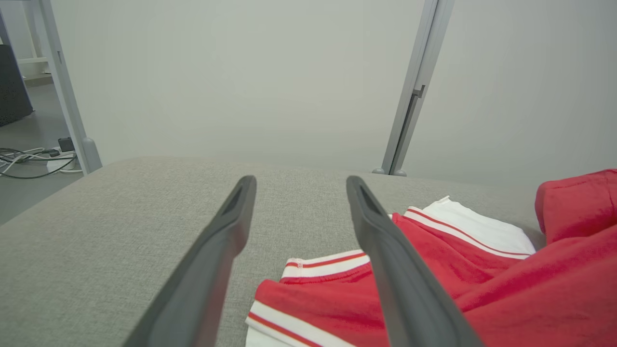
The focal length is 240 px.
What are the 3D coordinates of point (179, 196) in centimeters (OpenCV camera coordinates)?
(-17.6, 4.0, 32.3)

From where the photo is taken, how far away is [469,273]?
0.230m

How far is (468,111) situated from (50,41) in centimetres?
119.8

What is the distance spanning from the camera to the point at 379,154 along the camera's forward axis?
2.366 ft

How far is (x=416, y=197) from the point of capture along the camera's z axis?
0.371 meters

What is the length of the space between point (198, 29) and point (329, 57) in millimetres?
342

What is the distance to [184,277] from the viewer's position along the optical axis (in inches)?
2.38

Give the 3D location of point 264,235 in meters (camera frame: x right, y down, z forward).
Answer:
(-0.048, 0.077, 0.266)

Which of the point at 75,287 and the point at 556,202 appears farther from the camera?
the point at 556,202

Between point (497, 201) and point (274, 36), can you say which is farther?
point (274, 36)

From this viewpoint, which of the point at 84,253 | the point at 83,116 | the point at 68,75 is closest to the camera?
the point at 84,253

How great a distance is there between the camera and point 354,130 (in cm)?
68.8

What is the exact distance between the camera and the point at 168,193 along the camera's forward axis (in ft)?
1.079

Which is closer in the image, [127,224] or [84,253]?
[84,253]

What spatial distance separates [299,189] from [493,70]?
0.619m

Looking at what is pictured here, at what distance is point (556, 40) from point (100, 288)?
0.980m

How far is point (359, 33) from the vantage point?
57.6 centimetres

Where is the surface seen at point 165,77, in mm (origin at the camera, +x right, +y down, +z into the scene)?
(-396, -252, 649)

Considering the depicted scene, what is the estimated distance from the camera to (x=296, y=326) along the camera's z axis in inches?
6.97

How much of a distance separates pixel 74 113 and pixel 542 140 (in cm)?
144.5

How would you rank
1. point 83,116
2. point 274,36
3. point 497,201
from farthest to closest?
point 83,116
point 274,36
point 497,201

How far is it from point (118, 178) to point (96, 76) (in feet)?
1.677

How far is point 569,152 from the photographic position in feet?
2.232
